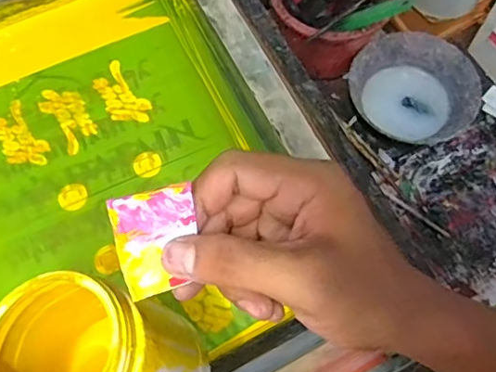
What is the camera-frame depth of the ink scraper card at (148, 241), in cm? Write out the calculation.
Opposite edges: (145, 192), (168, 291)
True span across the view ~ 4.5 cm
Span in the image = sqrt((168 - 145)**2 + (291 - 192)**2) = 102 px
Focal length ~ 540 px
Depth = focal length * true span / span in the image = 540 * 4.5 / 102 = 23.8 cm
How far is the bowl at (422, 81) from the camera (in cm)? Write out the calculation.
Opposite edges: (348, 88), (483, 88)
True span across the view ~ 17.2 cm
Span in the image = 483 - 348 = 135 px
Depth = focal length * true span / span in the image = 540 * 17.2 / 135 = 68.8 cm
